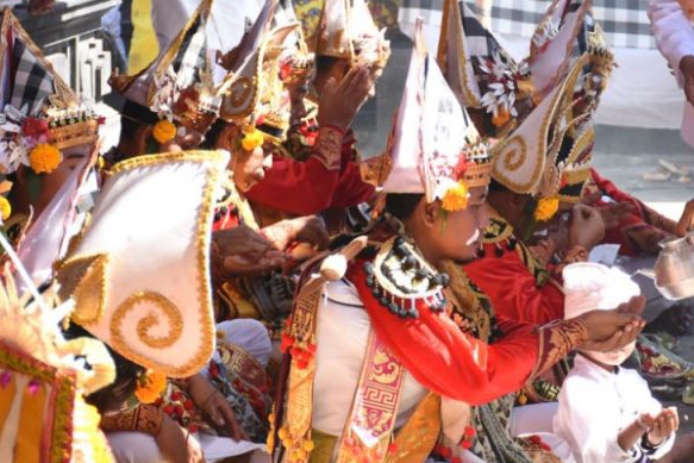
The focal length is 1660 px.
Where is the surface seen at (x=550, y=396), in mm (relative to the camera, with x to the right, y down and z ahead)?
(671, 546, 5429)

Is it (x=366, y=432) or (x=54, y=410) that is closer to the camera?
(x=54, y=410)

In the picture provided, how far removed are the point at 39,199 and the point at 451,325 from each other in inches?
52.3

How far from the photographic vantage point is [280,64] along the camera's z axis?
595 centimetres

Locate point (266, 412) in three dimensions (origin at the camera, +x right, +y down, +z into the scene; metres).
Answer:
(-0.28, 0.62, 5.70)

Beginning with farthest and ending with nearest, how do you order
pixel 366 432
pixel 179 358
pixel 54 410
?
pixel 366 432 → pixel 179 358 → pixel 54 410

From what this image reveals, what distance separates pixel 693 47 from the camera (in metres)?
6.27

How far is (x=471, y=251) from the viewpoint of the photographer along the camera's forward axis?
4.61 meters

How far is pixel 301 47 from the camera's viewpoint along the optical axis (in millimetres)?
6096

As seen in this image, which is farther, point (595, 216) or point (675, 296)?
point (595, 216)

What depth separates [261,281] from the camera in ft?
19.8

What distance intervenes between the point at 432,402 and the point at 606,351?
0.52m

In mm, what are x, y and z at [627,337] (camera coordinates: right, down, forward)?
(770, 291, 4505)

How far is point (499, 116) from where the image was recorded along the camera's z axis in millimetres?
5726

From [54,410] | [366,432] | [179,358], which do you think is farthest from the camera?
[366,432]

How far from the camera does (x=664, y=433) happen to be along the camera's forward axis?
191 inches

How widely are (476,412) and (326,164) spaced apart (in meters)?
1.65

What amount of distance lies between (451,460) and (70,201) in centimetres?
153

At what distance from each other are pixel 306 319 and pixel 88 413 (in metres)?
1.90

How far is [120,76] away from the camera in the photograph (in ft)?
20.6

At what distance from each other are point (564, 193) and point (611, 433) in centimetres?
88

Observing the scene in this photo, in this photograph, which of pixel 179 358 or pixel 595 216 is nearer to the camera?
pixel 179 358

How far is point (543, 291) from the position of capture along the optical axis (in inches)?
198
